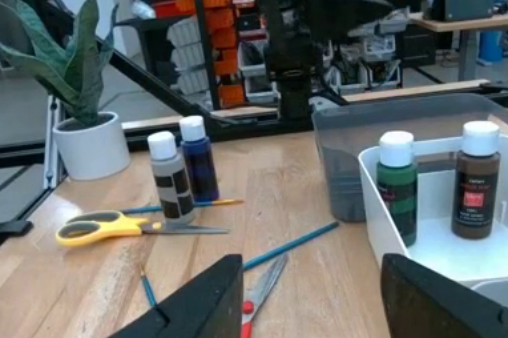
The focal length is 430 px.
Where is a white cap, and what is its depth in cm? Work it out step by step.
Location: (395, 141)
Opposite edges: (396, 131), (396, 167)
Size in the image = 167 - 131 = 36 px
Real size ~ 3.0 cm
Distance from the camera = focal length * real size / size in the image = 430 * 3.0 / 36 = 35.8 cm
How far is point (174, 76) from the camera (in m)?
3.28
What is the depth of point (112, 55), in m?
0.64
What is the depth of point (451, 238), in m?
0.38
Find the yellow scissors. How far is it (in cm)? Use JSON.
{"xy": [95, 226], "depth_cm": 46.3}
